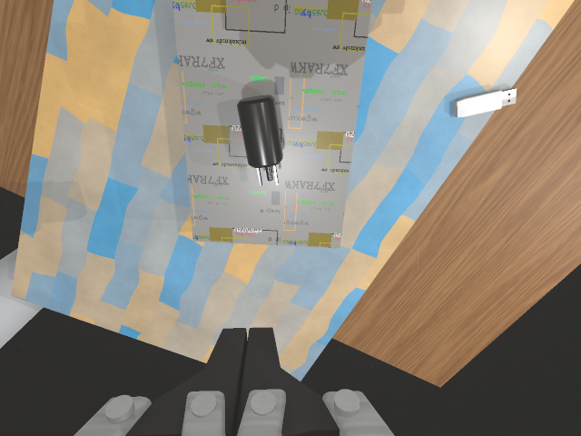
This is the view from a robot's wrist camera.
Prompt: the camera and the plug at (260,133) less than 40 centimetres apart? True or false?
Response: true

Prompt: Taking depth into account, what's the distance between the plug at (260,133) and the book at (310,108)?
Response: Straight line: 5.0 centimetres.

Prompt: What is the Euclidean distance between point (213,327) and the USB stick at (484,102)?
Response: Best guess: 36.0 centimetres.

